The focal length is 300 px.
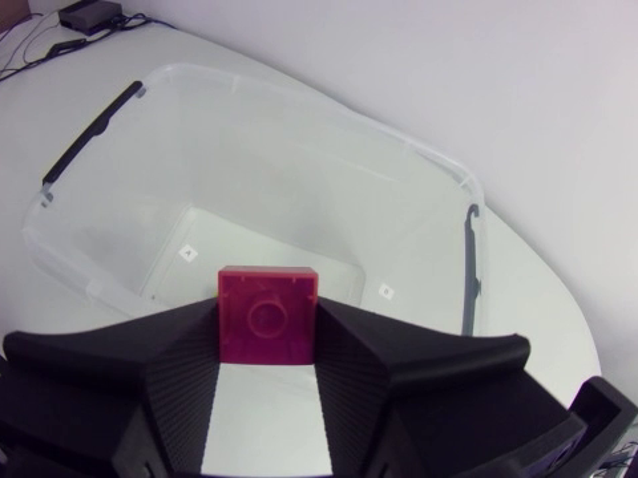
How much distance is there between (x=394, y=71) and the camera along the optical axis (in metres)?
0.42

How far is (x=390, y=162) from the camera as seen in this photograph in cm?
23.4

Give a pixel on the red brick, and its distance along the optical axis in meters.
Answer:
(269, 312), 0.093 meters

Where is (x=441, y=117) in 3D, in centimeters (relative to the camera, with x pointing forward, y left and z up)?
(43.9, -20.8, 19.3)

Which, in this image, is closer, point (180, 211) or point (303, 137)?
point (303, 137)

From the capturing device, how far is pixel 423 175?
23.5 centimetres

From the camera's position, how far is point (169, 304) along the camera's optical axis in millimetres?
279

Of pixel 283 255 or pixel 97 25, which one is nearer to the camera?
pixel 283 255

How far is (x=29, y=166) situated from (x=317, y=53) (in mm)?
520

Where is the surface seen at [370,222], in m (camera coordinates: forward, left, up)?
(0.293, -0.050, 0.016)

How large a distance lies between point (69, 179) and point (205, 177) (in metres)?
0.16

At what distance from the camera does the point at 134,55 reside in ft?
1.50

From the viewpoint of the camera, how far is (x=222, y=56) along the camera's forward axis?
503 millimetres

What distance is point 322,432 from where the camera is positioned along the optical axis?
0.859 ft

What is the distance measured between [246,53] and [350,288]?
51.0cm

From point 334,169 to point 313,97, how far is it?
0.31 metres

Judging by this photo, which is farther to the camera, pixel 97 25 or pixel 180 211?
pixel 97 25

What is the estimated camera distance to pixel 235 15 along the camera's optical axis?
18.23 inches
